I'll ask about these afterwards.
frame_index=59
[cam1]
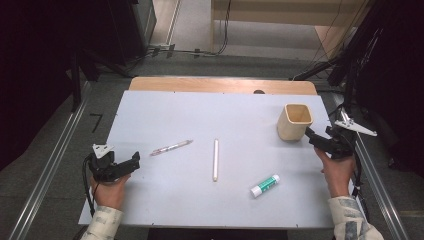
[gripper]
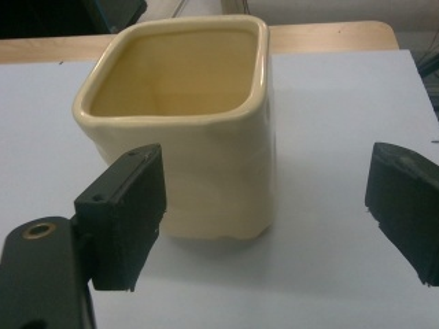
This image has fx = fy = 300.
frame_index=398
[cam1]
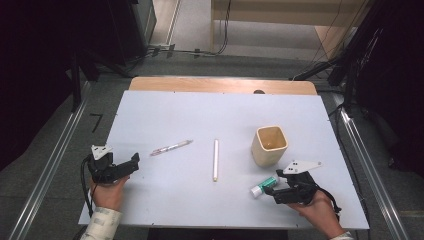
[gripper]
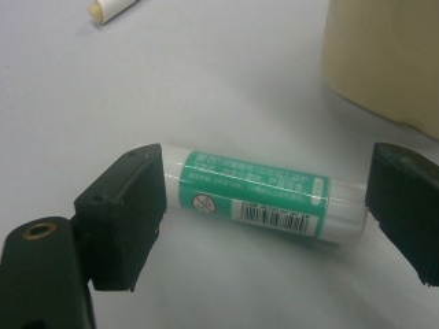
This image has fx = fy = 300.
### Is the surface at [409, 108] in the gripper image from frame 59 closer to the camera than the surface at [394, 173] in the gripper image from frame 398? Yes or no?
no

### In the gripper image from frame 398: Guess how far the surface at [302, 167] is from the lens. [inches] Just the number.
5.4

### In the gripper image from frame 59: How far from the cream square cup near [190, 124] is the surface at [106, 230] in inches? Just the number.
2.1

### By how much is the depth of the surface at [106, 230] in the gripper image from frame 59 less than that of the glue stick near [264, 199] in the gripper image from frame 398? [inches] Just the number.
1.5

